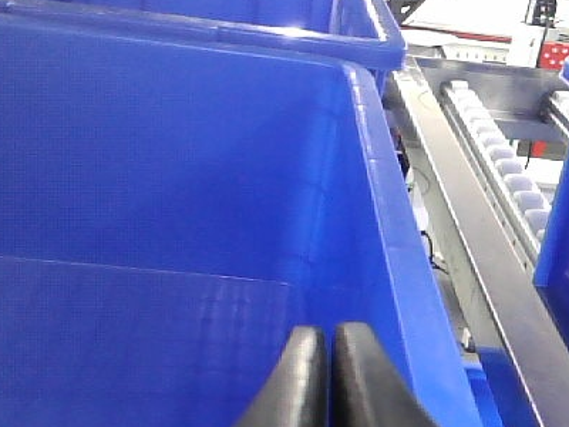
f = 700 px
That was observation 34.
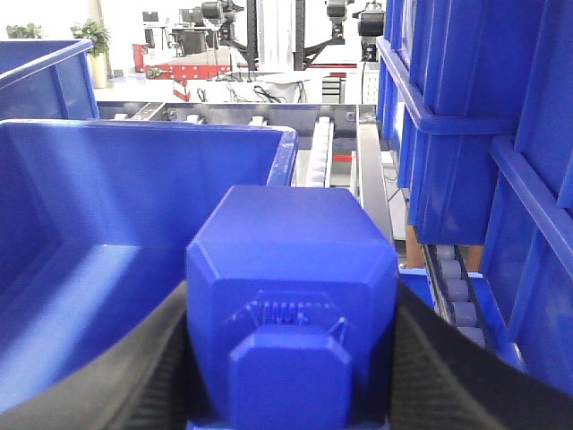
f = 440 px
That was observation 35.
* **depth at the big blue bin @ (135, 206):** 0.552m
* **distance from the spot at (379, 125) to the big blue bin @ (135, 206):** 0.548m
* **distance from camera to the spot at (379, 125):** 0.912m
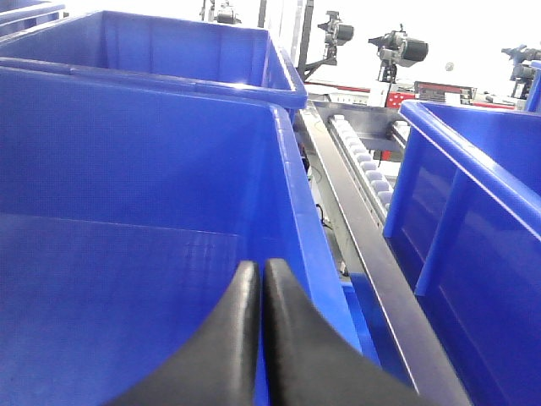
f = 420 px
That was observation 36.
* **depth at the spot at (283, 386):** 0.064m
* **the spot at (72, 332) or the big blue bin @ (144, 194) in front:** The spot at (72, 332)
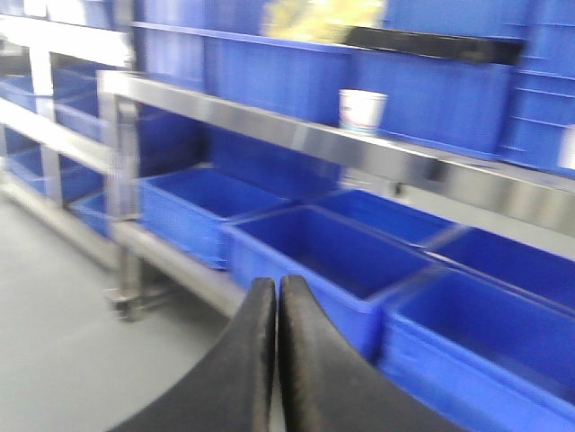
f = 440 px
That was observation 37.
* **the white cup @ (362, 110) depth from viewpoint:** 0.866m
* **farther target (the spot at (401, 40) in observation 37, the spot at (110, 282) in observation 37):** The spot at (110, 282) in observation 37
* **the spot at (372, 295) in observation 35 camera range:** 0.084m
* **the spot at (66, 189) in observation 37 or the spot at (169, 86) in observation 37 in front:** The spot at (169, 86) in observation 37
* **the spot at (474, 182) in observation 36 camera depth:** 0.342m
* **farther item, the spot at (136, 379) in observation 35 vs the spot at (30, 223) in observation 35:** The spot at (30, 223) in observation 35
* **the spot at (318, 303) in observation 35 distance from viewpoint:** 0.084m
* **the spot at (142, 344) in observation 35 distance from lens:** 0.085m
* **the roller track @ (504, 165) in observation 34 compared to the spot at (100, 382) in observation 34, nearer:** The spot at (100, 382) in observation 34
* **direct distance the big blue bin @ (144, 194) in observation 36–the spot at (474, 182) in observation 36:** 0.319m
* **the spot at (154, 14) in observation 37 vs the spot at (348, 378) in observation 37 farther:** The spot at (154, 14) in observation 37
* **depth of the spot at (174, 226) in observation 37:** 1.412m
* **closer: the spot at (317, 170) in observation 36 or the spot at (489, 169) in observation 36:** The spot at (489, 169) in observation 36
